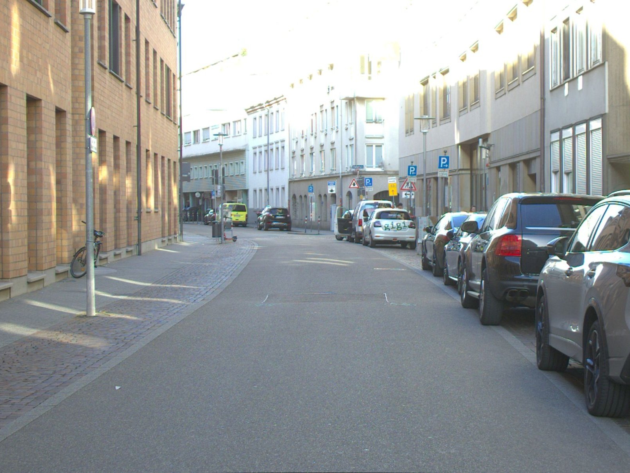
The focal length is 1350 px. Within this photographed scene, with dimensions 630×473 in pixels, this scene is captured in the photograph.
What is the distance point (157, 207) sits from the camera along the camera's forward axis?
45.1 meters

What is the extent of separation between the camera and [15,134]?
2206 cm

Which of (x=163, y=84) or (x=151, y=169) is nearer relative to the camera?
(x=151, y=169)

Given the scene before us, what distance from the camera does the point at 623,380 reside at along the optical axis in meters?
9.39

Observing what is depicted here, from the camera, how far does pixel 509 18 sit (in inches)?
1695

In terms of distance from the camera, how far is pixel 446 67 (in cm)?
5803

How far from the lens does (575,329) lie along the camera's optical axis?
11.1 meters

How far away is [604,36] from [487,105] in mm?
19903

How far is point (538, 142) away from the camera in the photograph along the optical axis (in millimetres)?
36615

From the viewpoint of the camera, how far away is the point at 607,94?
27.0 meters

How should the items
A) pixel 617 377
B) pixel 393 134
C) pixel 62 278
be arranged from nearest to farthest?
pixel 617 377 < pixel 62 278 < pixel 393 134

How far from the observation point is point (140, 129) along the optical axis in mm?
40396

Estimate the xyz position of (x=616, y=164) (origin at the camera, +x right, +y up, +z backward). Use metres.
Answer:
(5.86, 1.38, -26.20)

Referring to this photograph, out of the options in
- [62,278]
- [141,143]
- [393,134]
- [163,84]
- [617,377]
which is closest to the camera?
[617,377]

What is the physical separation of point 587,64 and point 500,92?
51.3 feet

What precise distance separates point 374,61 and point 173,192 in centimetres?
3072

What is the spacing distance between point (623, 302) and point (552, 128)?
2520cm

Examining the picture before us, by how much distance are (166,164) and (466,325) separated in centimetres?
3276

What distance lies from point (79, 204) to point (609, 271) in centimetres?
1980

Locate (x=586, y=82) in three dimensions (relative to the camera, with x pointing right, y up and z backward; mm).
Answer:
(5895, 3323, -29238)

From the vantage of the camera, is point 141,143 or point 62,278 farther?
point 141,143

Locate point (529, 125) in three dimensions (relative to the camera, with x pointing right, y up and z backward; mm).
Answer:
(6101, 3144, -38416)
